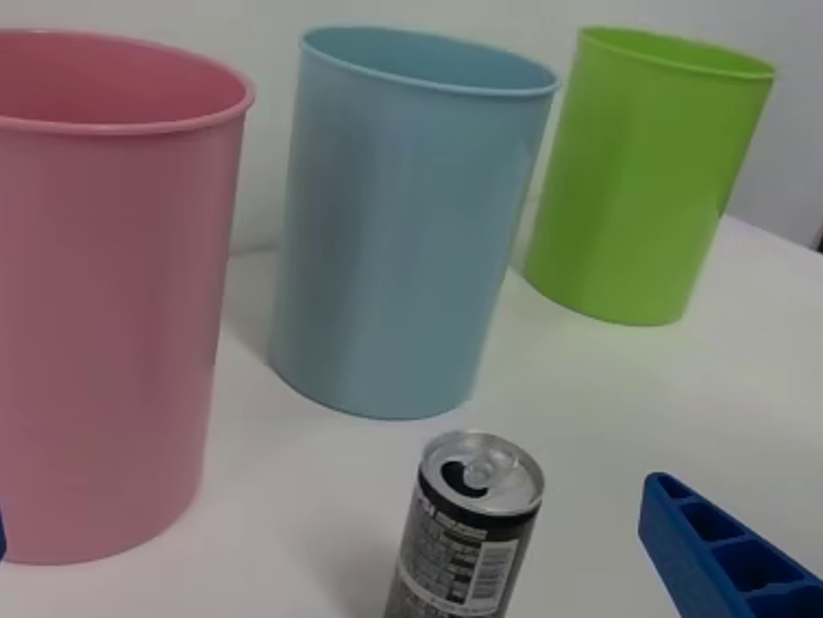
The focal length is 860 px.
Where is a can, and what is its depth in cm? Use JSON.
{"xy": [473, 514], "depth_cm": 33.7}
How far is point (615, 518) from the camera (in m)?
0.501
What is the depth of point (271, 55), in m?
0.693
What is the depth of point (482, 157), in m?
0.485
